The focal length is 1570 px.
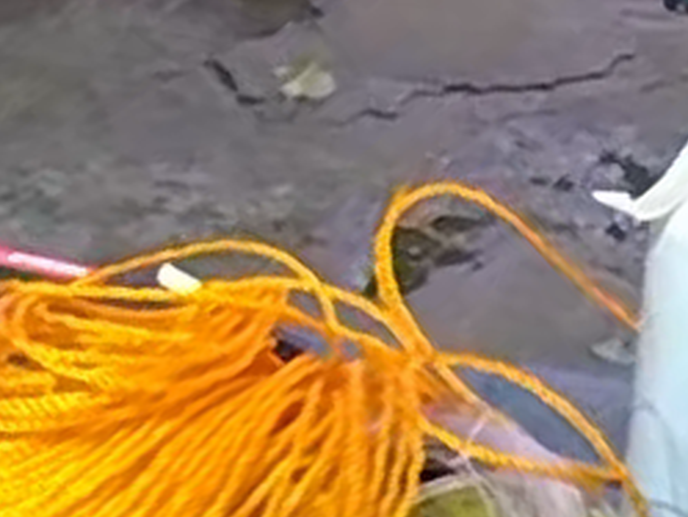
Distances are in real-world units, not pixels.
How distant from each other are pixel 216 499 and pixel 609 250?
2.107 metres

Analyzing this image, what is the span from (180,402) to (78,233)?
2.101 m

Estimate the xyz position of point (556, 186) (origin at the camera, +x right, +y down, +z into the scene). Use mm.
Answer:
(371, -125, 2734)

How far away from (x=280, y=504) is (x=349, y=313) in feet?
0.324

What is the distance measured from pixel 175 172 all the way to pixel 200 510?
2318mm

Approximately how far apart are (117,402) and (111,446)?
1.5cm

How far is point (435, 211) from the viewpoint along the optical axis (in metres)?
2.675

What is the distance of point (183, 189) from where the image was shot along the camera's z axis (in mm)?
2748

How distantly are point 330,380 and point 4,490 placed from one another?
0.114m

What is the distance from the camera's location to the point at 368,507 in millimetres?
497

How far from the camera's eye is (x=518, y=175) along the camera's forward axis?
2.797m

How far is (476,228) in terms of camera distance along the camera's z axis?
254.1 cm

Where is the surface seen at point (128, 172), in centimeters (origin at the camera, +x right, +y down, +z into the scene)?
(-38.2, -15.2, 278.6)

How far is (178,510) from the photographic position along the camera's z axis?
1.631 feet

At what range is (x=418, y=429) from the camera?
1.686 feet

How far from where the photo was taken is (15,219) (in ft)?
8.786

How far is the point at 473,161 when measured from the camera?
286.9 centimetres

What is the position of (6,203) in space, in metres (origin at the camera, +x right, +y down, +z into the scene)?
(-0.593, -0.097, 2.767)
